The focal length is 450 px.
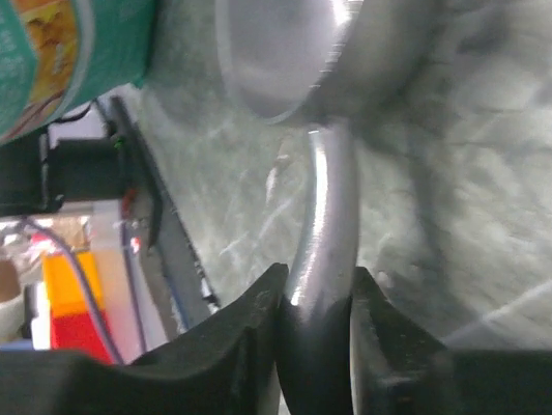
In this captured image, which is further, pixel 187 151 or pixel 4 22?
pixel 187 151

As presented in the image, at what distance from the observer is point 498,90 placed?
0.11 m

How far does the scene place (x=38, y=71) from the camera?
29.3 cm

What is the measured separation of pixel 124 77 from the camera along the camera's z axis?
1.310ft

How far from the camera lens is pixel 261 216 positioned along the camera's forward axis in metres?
0.23

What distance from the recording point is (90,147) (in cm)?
45.1

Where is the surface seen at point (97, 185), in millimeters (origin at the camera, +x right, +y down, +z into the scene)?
(-167, -21, 453)

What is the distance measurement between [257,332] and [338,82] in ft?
0.22

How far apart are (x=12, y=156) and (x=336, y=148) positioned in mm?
356

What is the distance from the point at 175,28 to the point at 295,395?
0.971 ft

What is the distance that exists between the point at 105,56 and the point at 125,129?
13.7 centimetres

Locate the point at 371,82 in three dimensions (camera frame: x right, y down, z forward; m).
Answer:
(0.026, -0.034, 0.122)

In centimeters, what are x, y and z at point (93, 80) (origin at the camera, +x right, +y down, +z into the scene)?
(-13.3, -9.4, 35.5)

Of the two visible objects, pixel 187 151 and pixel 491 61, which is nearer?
pixel 491 61

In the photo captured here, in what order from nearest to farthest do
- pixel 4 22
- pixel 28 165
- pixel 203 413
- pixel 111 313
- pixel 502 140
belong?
1. pixel 203 413
2. pixel 502 140
3. pixel 4 22
4. pixel 28 165
5. pixel 111 313

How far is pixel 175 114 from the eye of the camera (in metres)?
0.35

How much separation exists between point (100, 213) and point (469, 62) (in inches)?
26.72

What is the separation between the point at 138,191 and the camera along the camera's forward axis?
17.65 inches

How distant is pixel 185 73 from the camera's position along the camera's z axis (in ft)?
1.06

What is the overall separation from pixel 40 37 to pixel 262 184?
0.550ft

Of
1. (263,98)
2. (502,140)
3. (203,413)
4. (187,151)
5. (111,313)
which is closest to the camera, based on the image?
(203,413)

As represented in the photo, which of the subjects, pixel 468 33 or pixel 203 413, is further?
pixel 468 33

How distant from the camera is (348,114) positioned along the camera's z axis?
0.13 meters
